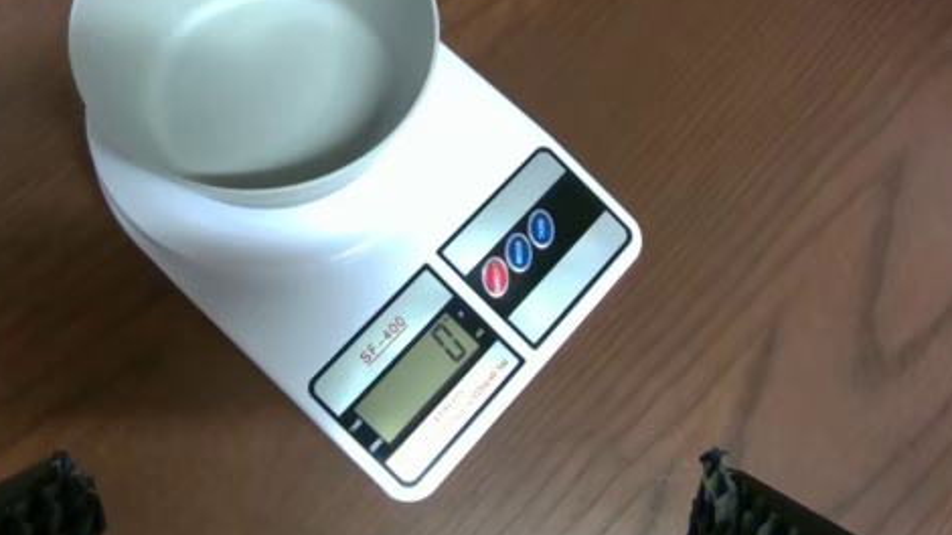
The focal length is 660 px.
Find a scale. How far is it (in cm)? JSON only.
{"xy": [402, 292], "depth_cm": 25.7}
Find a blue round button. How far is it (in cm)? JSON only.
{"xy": [541, 219], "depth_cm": 27.3}
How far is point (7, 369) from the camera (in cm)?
25.8
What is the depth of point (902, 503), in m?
0.272
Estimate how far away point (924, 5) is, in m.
0.345
